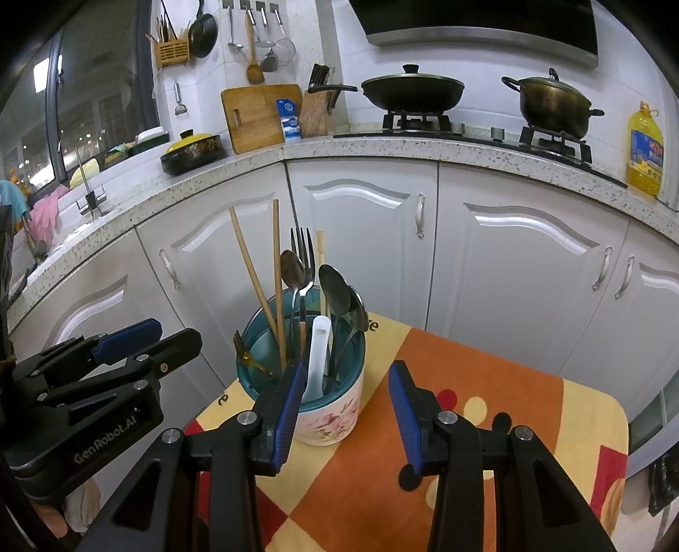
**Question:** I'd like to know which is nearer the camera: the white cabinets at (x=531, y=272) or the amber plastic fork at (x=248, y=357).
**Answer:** amber plastic fork

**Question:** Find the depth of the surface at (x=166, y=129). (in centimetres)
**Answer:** 75.8

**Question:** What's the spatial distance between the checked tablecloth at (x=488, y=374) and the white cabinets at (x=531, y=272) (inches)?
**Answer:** 12.4

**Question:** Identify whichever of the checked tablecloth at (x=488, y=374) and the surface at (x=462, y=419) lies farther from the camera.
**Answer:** checked tablecloth at (x=488, y=374)

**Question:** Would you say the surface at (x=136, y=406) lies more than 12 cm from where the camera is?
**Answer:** no

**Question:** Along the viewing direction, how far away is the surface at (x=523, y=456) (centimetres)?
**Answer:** 5.6

